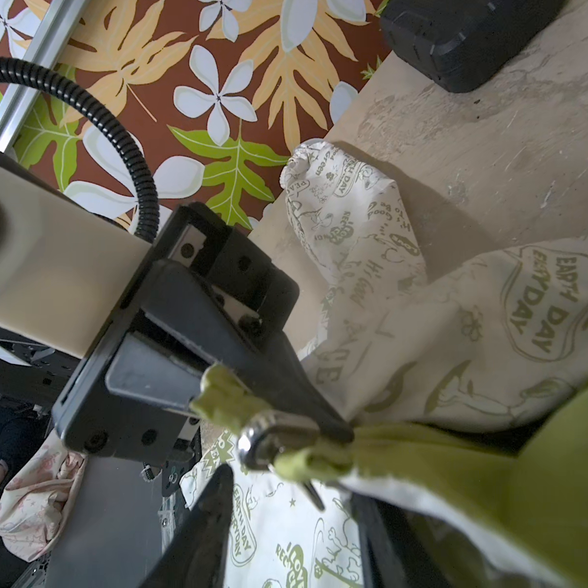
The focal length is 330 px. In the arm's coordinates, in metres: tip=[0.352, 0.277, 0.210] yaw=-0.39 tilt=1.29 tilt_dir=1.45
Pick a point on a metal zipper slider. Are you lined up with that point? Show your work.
Metal zipper slider: pixel (268, 439)
Going straight down, the gripper lands at: (505, 547)
Error right in the picture ≈ 0.015 m, ignoring height (the point only appears left of the landing spot because of the viewpoint)
Error up in the picture ≈ 0.001 m
Picture right, in the arm's axes = (cos(yaw), sin(yaw)) = (cos(-0.39), sin(-0.39)) = (0.925, -0.380)
Picture up, in the arm's axes = (-sin(yaw), cos(yaw)) = (0.380, 0.925)
Move = error right × picture right + error up × picture up = 0.015 × (0.925, -0.380) + 0.001 × (0.380, 0.925) = (0.014, -0.005) m
Goal = tip + move = (0.352, 0.277) + (0.014, -0.005) = (0.366, 0.272) m
Distance to move = √(0.014² + (-0.005)²) = 0.015 m
Lined up (within 0.02 m)? 0.015 < 0.02, so yes
